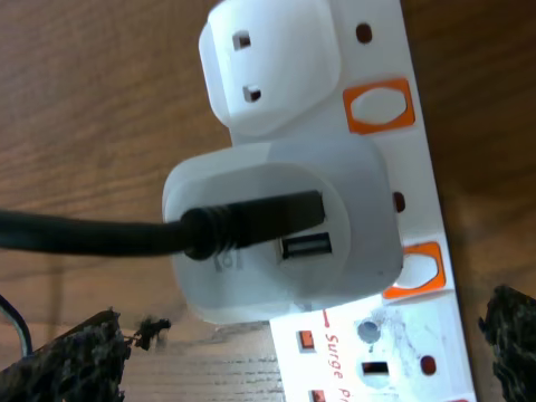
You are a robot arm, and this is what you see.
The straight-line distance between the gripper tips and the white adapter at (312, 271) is 1.8 centimeters.
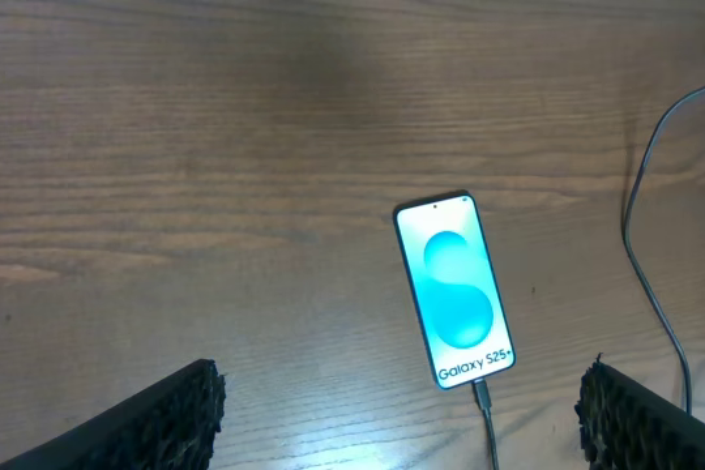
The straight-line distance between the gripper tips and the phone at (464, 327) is 27.8 centimeters.
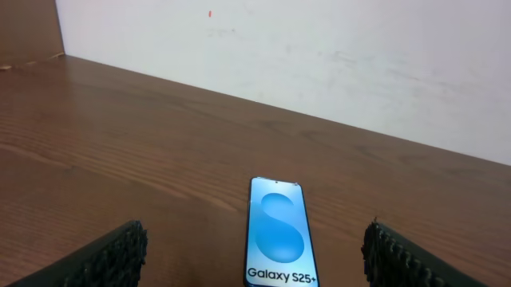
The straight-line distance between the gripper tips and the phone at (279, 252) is 20.2 centimeters.
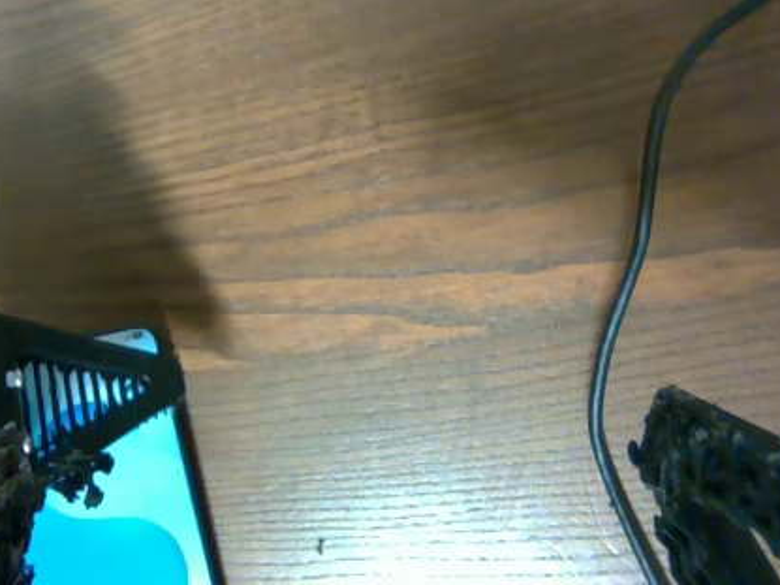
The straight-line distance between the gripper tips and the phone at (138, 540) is 20.8 centimeters.
